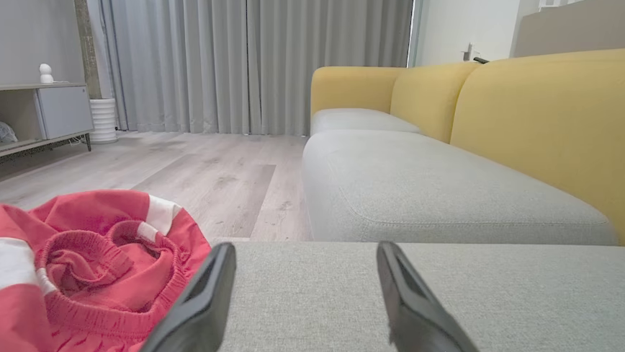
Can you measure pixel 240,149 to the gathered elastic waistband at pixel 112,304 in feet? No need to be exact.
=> 9ft
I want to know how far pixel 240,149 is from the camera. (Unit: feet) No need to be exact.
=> 10ft
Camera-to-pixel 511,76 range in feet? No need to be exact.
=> 4ft
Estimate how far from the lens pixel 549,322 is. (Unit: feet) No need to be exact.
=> 1ft
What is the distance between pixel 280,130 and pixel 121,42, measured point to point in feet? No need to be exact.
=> 6ft
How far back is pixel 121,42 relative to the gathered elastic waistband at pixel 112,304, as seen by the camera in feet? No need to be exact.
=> 11ft
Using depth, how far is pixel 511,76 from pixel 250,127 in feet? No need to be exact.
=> 9ft
